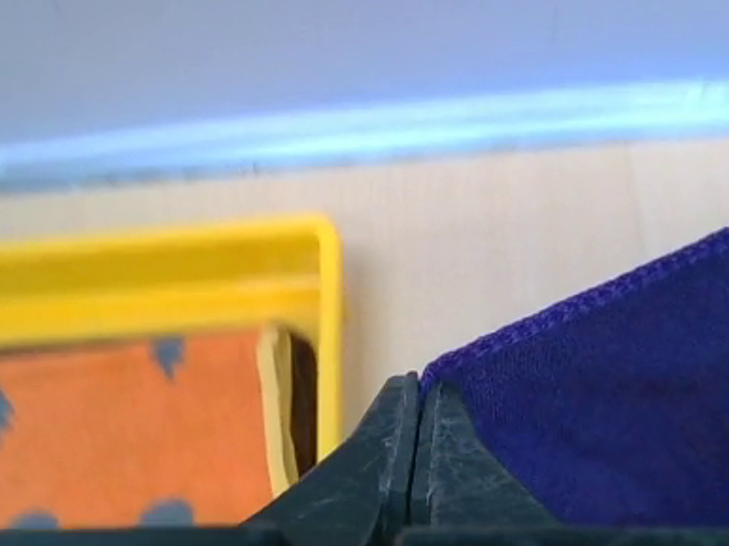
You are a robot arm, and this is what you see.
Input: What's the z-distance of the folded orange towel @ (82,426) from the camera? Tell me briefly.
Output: Close to 0.480 metres.
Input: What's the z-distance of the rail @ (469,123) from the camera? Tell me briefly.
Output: Close to 0.566 metres.
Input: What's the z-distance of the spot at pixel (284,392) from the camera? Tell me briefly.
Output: Close to 0.461 metres.
